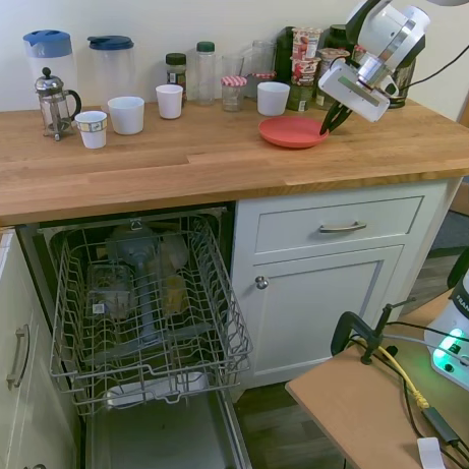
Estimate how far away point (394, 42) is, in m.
0.871
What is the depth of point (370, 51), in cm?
91.7
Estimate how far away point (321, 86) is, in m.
1.033
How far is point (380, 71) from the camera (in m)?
0.982
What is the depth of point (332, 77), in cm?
101.7
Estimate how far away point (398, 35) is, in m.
0.863
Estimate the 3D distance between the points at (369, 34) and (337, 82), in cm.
15.2
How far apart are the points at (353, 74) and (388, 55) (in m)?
0.121
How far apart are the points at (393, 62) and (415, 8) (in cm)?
13.6
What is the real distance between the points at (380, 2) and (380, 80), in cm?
22.4
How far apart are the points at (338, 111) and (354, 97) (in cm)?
5.1
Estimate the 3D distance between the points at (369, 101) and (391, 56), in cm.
16.6
